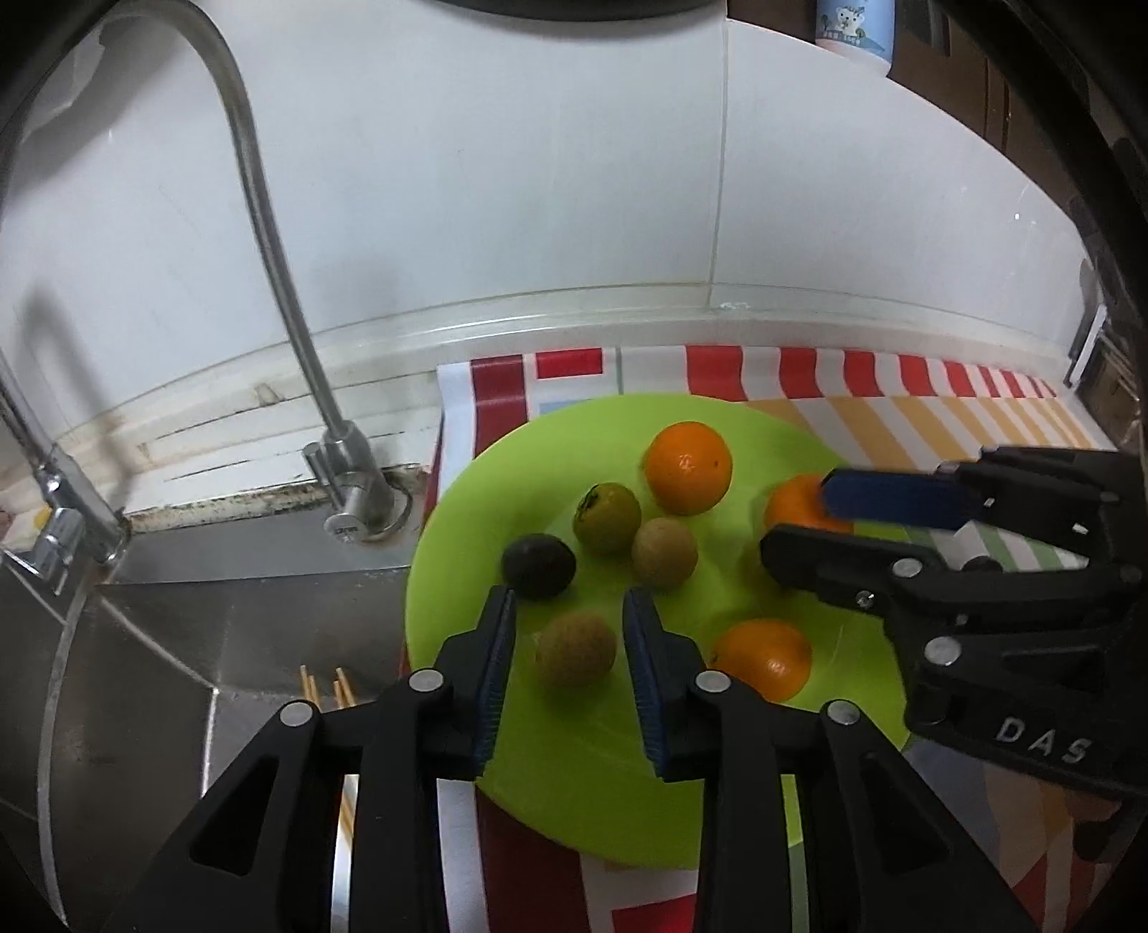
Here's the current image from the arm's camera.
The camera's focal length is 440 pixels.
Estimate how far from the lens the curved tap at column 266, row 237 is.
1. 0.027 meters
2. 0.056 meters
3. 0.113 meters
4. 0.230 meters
3. 0.113 meters
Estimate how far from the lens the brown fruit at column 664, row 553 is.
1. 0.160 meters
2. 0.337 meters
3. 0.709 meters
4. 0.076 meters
1. 0.160 meters
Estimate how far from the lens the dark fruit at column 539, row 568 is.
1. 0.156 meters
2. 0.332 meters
1. 0.156 meters
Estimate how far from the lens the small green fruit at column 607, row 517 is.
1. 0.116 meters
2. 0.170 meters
2. 0.170 meters
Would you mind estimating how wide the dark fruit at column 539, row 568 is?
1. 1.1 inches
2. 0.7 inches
1. 1.1 inches
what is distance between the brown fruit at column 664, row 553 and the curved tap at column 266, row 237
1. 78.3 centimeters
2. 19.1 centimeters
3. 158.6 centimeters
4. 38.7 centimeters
2. 19.1 centimeters
